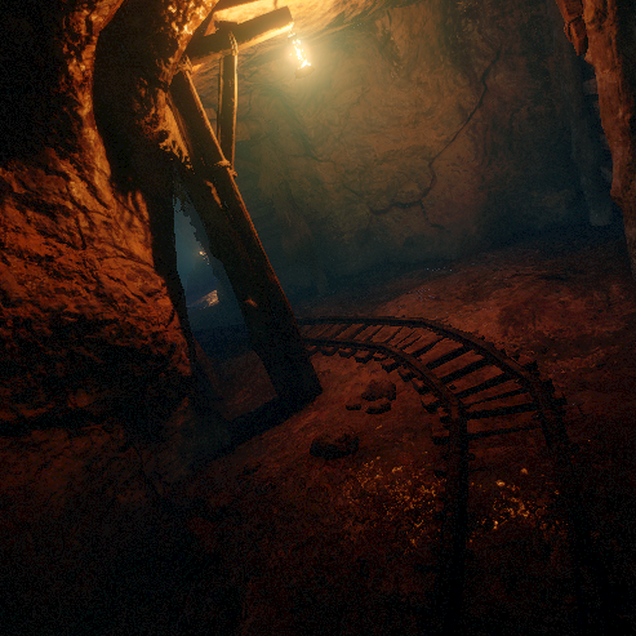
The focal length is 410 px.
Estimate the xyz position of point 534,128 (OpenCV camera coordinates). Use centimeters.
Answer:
(395, -346, 728)

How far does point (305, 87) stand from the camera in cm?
762

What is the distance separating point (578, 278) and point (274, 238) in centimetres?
657

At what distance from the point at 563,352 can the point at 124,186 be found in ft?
15.7

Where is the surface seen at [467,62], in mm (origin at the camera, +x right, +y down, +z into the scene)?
(2713, -4634, 7156)

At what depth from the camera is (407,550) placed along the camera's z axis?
2.88m

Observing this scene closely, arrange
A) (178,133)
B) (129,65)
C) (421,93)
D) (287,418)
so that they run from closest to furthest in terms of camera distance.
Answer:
(129,65)
(178,133)
(287,418)
(421,93)

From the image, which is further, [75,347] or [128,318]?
[128,318]

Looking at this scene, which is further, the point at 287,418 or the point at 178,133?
the point at 287,418

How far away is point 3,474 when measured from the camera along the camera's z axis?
310 centimetres

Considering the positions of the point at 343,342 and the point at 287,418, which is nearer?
the point at 287,418

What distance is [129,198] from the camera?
4.05m

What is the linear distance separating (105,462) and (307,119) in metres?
7.05

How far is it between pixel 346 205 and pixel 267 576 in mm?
7662

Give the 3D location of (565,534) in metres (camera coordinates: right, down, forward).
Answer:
(1.43, 1.24, 2.48)

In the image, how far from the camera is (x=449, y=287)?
672 centimetres

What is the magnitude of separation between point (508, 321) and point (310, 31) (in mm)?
4805

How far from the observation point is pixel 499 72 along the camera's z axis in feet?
23.3

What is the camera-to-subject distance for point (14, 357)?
123 inches

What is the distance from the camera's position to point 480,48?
703cm

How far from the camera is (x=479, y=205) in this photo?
785cm

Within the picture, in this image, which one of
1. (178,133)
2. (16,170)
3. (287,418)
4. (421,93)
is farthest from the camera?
(421,93)

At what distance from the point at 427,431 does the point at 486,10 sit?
7.18 meters
